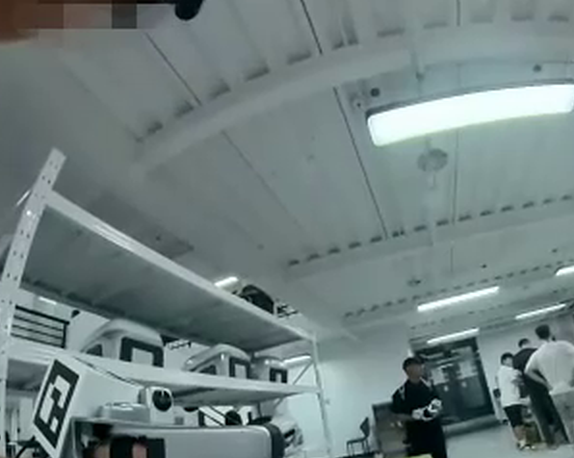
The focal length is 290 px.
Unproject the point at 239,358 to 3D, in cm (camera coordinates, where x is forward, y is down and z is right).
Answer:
(161.8, 70.8, -30.2)

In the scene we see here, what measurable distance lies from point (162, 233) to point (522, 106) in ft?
9.473

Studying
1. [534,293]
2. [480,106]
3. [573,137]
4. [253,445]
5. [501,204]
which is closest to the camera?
[253,445]

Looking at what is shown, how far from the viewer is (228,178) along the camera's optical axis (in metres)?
2.347

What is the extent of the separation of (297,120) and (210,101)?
1.720ft

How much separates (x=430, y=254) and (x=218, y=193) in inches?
92.82

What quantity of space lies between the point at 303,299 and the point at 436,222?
1.948m

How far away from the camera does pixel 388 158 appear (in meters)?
2.176

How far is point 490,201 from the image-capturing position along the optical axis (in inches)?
96.22

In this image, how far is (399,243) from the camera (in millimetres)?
2915

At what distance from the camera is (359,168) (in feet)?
7.450

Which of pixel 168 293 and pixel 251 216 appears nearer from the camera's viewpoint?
pixel 168 293

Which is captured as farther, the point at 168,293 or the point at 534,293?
the point at 534,293

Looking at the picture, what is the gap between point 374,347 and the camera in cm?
474.6

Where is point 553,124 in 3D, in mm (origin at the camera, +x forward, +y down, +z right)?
(1666, -983, 1871)

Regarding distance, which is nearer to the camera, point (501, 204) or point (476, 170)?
point (476, 170)

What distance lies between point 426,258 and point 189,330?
2.691m

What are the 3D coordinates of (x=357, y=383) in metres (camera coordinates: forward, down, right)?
(4.633, 2.735, 1.119)

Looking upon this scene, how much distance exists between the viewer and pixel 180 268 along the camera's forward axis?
1.285 meters

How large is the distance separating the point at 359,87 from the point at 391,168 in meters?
0.731

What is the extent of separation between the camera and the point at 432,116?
1.429m

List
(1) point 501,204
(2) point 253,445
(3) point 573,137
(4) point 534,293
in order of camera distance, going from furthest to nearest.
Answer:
1. (4) point 534,293
2. (1) point 501,204
3. (3) point 573,137
4. (2) point 253,445

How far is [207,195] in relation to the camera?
2476 millimetres
